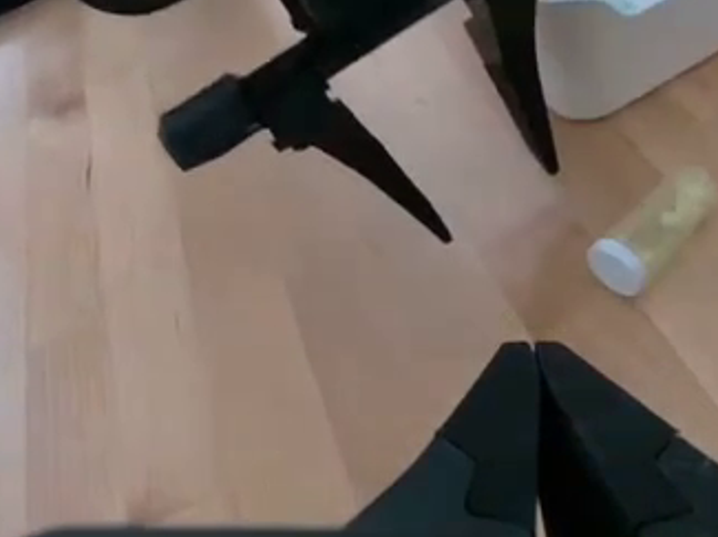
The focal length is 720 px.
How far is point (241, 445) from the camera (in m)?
0.310
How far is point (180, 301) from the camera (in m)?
0.369
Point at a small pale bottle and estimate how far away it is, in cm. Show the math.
Pixel: (628, 257)
Edges: (637, 211), (676, 250)
Apparent size = √((676 - 637)² + (250 - 211)²) = 55 px
Real size ≈ 2.4 cm
Distance from the camera = focal length · real size / apparent size = 720 · 2.4 / 55 = 31.4 cm
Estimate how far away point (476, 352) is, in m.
0.309
